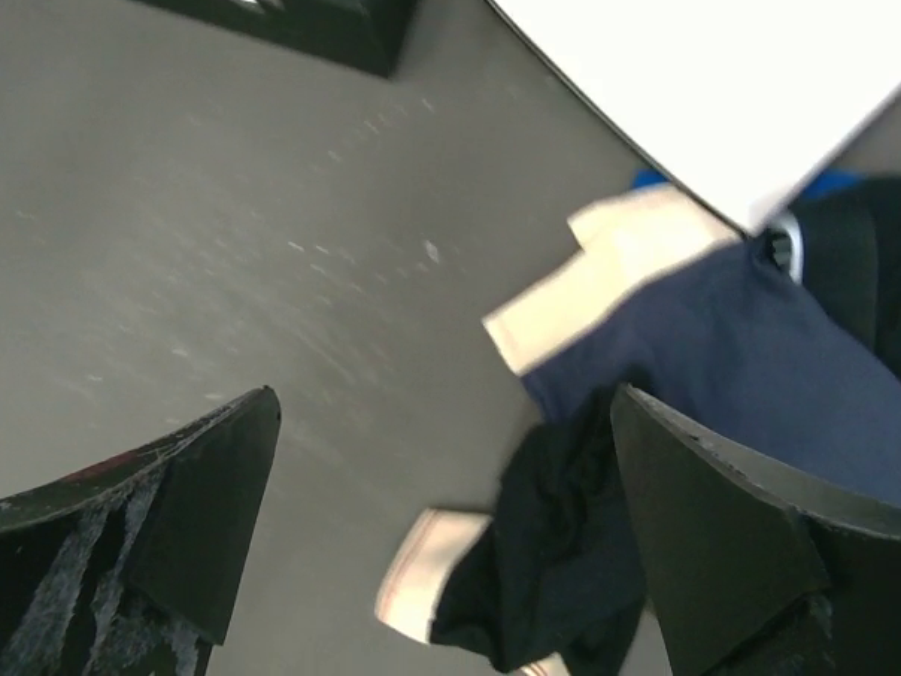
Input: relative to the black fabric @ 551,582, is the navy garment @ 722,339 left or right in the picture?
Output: right
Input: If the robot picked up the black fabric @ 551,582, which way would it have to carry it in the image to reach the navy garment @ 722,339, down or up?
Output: up
